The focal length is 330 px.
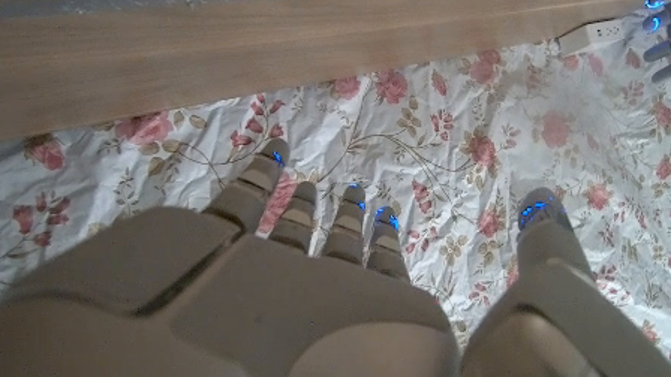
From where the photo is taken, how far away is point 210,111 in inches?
19.94

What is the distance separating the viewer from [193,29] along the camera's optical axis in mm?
297

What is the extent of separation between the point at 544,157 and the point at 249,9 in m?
0.609

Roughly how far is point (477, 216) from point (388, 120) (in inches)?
9.17

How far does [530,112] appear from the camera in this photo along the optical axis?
63.4 centimetres

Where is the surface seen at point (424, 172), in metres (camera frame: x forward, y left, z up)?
(0.569, -0.159, 0.025)

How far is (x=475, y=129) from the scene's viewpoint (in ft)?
1.965

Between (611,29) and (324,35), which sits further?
(611,29)

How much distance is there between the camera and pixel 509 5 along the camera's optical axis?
42.2 cm

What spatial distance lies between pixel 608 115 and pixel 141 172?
95.0cm

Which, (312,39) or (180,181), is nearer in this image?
(312,39)

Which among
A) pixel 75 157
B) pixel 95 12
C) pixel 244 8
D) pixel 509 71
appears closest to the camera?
pixel 95 12

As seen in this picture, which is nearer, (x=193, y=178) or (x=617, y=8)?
(x=193, y=178)

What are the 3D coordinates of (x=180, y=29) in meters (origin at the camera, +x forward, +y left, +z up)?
(0.292, 0.121, 0.119)

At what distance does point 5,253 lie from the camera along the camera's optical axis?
0.452 metres

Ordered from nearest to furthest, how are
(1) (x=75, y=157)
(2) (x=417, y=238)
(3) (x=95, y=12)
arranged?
(3) (x=95, y=12) → (1) (x=75, y=157) → (2) (x=417, y=238)

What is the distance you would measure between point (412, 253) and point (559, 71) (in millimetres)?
538

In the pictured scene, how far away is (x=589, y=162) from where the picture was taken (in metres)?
0.653

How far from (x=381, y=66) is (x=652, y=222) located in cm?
77.6

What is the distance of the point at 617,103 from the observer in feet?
2.376

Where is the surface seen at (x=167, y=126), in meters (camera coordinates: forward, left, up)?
(0.493, 0.219, 0.078)

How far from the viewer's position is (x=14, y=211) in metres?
0.455

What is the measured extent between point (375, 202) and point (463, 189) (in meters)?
0.170
